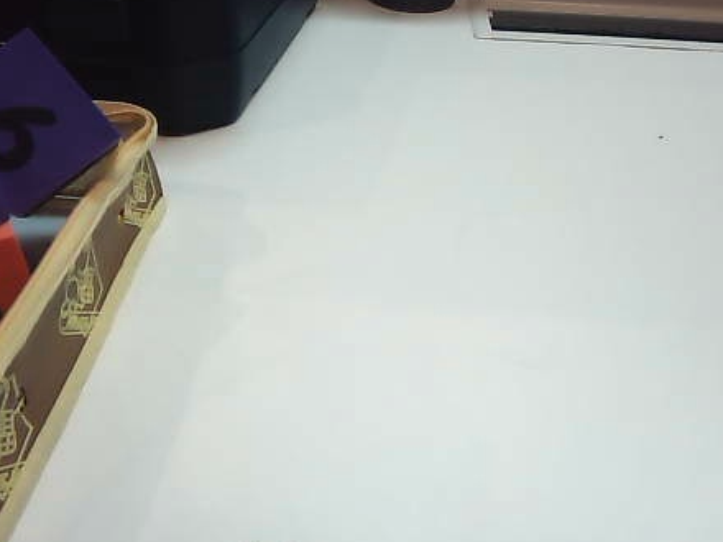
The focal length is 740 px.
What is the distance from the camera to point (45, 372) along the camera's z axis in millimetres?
247

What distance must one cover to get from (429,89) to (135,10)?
0.655 ft

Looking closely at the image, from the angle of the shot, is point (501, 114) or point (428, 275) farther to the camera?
point (501, 114)

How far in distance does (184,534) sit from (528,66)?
421 mm

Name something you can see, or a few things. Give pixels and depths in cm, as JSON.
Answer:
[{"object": "yellow-rimmed box", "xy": [51, 360], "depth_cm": 25.2}]

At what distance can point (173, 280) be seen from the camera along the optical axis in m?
0.326

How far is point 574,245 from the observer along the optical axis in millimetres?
360

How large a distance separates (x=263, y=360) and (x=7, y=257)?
0.099 metres

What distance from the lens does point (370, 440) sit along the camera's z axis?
0.849ft

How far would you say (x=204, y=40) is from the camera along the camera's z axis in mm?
405

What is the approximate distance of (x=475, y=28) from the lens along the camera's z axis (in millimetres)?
596

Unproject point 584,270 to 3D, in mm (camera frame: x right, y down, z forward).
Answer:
(102, 0, 344)

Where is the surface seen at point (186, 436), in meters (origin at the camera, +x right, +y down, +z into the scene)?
(-0.061, 0.057, 0.257)

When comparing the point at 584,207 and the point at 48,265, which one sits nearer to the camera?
the point at 48,265

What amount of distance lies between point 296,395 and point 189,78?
21.7cm

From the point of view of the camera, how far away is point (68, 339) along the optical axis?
26.6 centimetres

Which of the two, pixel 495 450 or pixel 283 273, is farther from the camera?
pixel 283 273

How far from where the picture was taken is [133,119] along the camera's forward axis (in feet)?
1.127
